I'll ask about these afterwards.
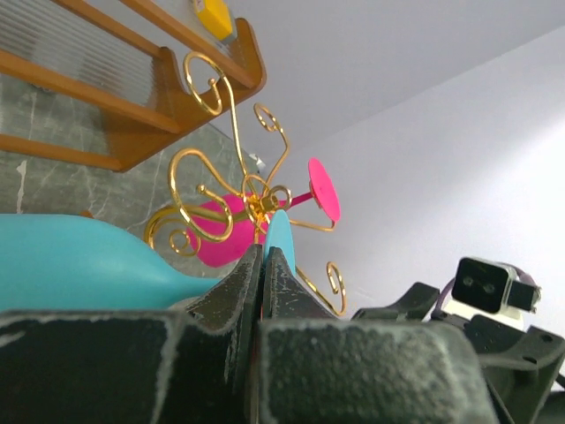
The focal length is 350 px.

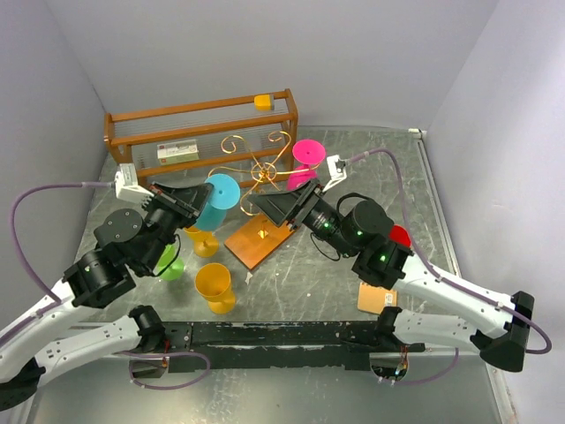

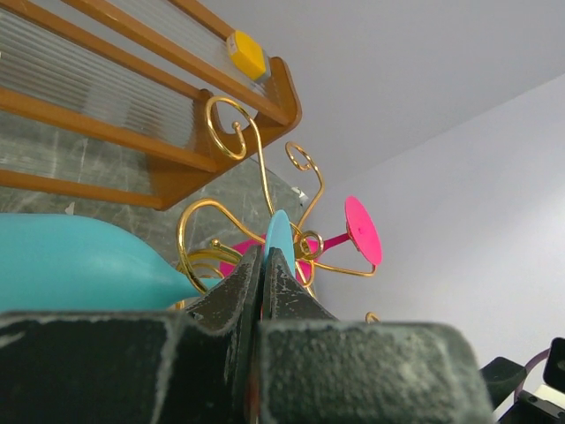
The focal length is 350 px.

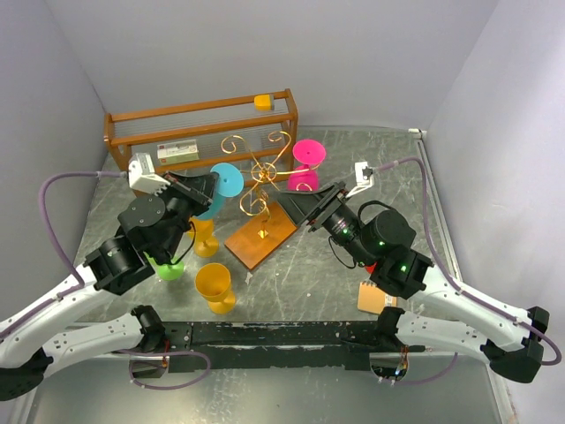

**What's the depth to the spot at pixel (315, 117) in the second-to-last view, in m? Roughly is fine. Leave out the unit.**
0.80

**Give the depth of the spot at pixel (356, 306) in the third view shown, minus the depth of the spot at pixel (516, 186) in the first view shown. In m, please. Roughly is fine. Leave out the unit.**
0.13

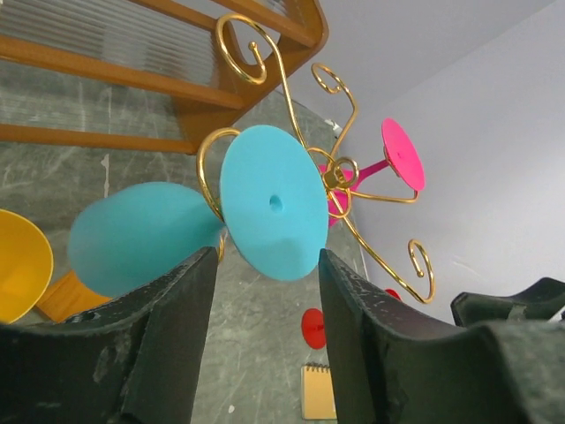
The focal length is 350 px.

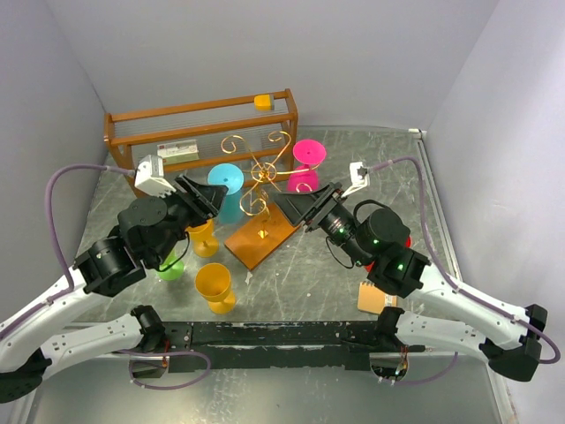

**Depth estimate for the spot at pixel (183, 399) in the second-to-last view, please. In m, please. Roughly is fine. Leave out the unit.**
0.11

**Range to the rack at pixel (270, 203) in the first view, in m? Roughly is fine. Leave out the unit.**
0.28

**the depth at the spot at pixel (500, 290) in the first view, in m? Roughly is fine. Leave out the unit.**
0.29

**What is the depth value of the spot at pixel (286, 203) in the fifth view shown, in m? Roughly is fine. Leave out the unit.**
0.17

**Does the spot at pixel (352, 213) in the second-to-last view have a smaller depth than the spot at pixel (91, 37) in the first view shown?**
No.

